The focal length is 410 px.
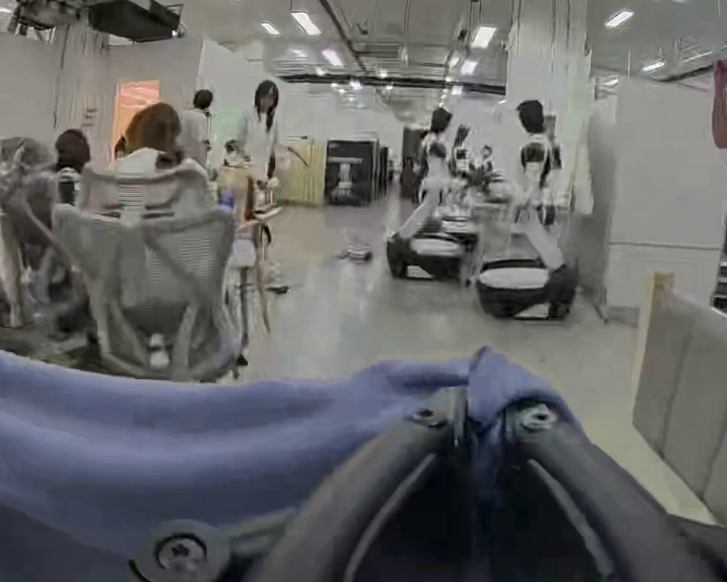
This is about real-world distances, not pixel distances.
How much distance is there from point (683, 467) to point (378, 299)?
103.68 inches

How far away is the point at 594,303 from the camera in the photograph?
2.84 m

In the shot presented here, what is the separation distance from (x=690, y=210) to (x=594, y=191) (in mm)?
815

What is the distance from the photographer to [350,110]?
675.6cm

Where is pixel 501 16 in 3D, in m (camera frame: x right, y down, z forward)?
(1.979, -4.384, 5.228)

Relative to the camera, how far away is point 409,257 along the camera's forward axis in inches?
138.75

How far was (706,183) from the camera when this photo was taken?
2075 millimetres

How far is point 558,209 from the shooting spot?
2.72 meters

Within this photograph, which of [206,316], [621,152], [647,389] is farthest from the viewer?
[621,152]

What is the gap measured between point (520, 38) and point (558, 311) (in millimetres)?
3998

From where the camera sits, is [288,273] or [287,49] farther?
[287,49]

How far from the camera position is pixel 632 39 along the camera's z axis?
4562 mm

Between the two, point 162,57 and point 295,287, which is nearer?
point 295,287

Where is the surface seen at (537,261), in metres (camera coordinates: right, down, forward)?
(1.276, -0.199, 2.821)

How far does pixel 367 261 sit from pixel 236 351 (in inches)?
114.48

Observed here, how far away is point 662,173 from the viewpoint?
85.52 inches

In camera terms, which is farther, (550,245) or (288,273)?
(288,273)

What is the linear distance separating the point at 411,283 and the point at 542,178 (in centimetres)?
149.4

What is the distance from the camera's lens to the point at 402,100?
6559 mm

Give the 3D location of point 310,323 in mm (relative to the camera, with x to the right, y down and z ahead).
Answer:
(-354, 216, 2746)

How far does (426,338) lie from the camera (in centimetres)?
250.6

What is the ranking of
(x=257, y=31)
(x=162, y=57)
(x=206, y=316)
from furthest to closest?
(x=257, y=31) > (x=162, y=57) > (x=206, y=316)

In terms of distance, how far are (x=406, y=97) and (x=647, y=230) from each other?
5306 mm
